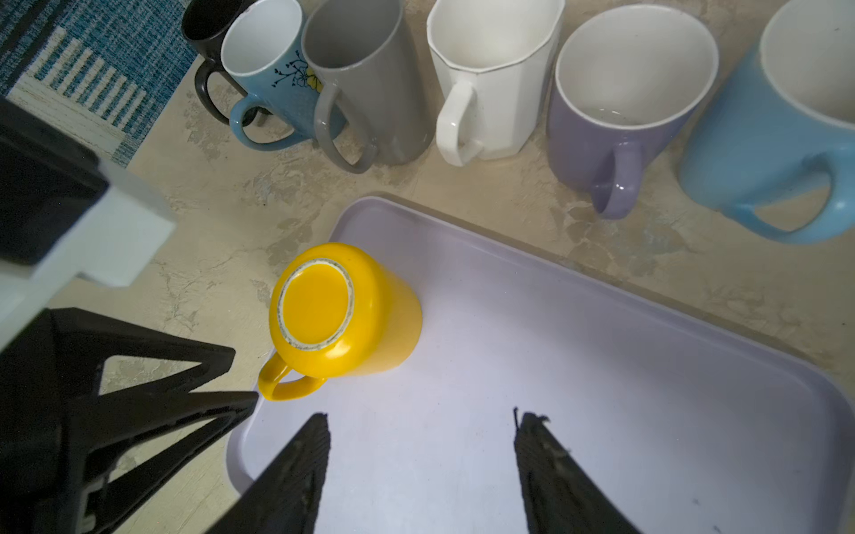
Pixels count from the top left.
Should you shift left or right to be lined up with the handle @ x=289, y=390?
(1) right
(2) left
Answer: 2
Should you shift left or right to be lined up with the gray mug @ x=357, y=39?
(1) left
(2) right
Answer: 1
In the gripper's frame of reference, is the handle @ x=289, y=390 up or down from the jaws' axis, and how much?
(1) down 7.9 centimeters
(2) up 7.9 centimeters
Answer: 1
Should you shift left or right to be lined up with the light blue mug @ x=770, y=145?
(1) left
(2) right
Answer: 2
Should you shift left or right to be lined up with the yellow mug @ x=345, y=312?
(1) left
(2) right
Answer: 1
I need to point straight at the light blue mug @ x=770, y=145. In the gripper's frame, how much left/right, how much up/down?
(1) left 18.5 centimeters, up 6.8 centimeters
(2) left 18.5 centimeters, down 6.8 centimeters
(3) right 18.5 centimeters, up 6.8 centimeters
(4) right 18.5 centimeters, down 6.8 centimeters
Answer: 3
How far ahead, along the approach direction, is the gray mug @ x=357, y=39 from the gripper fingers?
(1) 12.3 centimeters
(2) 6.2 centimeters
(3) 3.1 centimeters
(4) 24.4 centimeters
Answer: 4
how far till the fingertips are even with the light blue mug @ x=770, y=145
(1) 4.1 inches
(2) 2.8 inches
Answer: 1
